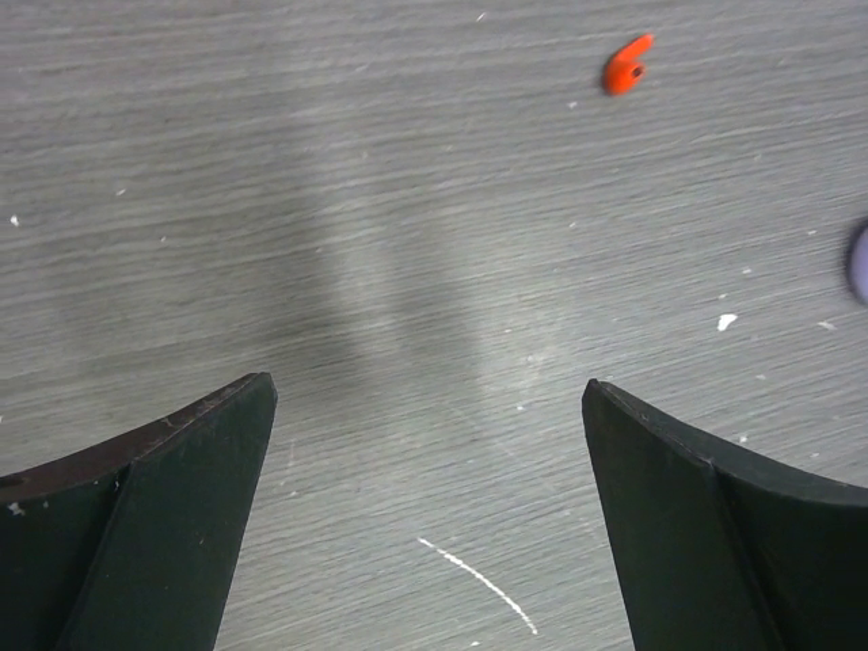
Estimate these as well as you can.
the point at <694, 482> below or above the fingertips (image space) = Below
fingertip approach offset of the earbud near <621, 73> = 6 inches
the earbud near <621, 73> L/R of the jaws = Right
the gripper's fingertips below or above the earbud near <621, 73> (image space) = Below
